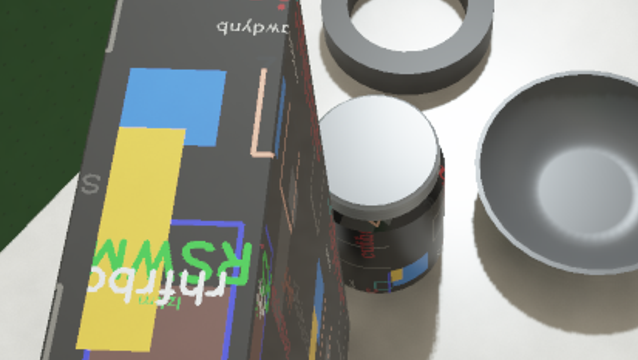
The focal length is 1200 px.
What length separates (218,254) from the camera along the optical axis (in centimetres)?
34.7

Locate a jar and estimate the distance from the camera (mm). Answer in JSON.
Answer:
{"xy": [383, 190], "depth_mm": 591}

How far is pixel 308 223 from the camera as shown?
456 mm

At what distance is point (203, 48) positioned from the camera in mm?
382

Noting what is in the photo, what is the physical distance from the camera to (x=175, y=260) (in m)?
0.35

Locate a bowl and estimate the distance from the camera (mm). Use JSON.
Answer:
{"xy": [590, 172], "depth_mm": 699}

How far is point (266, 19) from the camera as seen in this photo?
0.39 meters

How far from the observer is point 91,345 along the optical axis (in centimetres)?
33.7

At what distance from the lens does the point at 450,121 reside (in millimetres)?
729
